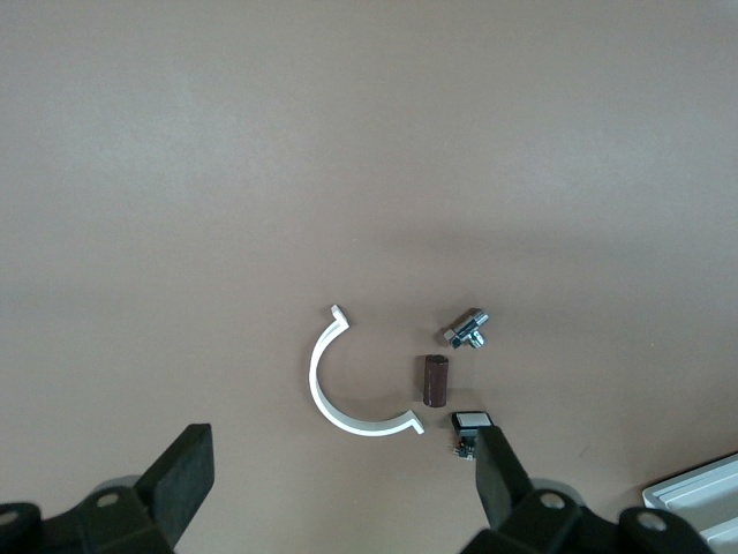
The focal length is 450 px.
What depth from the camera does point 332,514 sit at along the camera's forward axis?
614 mm

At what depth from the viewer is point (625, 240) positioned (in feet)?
1.87

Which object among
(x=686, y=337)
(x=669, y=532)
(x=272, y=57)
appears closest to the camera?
(x=669, y=532)

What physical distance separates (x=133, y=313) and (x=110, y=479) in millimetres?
229

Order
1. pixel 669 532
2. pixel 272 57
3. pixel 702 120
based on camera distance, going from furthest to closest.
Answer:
1. pixel 702 120
2. pixel 272 57
3. pixel 669 532

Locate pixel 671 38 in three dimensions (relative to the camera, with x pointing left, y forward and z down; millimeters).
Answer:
(-352, 522, -286)

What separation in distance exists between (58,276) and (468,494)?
0.60m

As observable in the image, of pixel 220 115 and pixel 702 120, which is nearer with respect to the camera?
pixel 220 115

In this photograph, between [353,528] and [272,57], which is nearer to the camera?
[272,57]

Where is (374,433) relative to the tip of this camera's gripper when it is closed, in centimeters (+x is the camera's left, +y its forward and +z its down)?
(-1.2, 40.8, 13.2)

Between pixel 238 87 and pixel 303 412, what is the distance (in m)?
0.40

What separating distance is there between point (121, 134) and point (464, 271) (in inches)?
16.74

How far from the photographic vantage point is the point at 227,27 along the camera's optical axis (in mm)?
477

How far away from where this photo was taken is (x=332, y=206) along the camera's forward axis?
527 mm

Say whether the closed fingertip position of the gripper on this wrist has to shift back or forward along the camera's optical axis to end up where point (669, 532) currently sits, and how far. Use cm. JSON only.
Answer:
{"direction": "back", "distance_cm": 7.3}

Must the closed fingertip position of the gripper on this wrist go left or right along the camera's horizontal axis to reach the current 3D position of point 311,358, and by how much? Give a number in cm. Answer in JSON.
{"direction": "left", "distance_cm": 6.4}

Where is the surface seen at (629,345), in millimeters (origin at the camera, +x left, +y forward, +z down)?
(-347, 602, 86)

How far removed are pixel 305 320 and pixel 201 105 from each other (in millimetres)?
272

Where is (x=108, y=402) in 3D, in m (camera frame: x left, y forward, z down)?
(0.329, 0.553, 0.150)

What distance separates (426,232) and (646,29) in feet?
1.14

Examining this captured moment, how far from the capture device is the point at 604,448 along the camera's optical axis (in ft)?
2.08

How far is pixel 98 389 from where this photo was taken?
54.8 centimetres

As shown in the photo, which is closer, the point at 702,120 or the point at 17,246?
the point at 17,246

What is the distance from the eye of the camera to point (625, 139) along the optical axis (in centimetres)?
54.2

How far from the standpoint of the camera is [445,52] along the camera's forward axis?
0.50 metres

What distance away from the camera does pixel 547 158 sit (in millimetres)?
538

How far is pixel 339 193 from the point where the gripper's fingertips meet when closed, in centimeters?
39.8
